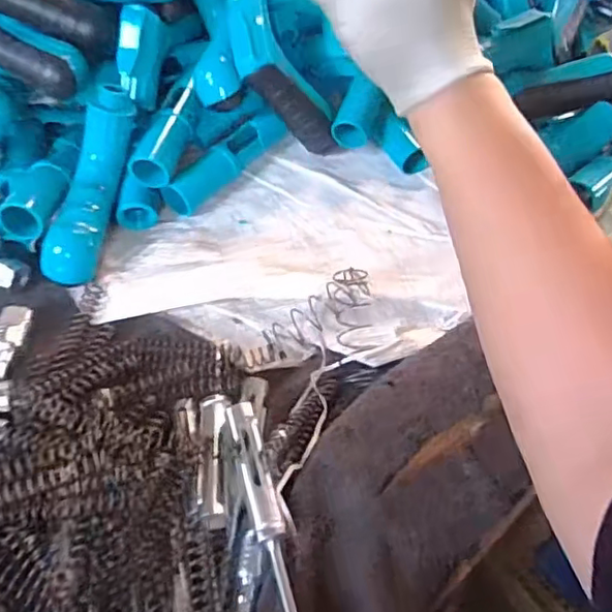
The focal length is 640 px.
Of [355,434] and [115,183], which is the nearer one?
[355,434]

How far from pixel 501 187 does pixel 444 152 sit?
0.034 m

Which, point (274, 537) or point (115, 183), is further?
point (115, 183)

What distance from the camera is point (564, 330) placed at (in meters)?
0.306

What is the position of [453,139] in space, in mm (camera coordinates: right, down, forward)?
(74, -83, 310)

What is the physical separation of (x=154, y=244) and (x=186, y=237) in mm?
24

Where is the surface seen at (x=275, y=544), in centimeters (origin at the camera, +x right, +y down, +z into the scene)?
(-1.5, 12.0, 33.4)

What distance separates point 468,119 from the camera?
0.302 m

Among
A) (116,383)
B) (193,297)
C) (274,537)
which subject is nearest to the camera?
(274,537)

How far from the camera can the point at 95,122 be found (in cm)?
46.5

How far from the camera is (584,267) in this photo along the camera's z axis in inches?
11.55

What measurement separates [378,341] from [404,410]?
0.229 ft

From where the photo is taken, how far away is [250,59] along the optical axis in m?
0.472

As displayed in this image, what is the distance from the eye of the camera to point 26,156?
50.7 centimetres

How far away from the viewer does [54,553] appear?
0.331 m

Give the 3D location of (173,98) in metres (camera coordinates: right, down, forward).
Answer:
(-0.109, -0.170, 0.517)

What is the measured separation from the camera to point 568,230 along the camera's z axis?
296 mm

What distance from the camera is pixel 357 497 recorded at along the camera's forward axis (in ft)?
1.117

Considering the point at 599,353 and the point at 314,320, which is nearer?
the point at 599,353

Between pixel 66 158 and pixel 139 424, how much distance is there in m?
0.228

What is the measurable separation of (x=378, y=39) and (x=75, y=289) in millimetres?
277

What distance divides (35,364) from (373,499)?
0.753 ft

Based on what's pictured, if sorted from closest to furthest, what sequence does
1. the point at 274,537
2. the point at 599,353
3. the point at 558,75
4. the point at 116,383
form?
the point at 599,353, the point at 274,537, the point at 116,383, the point at 558,75
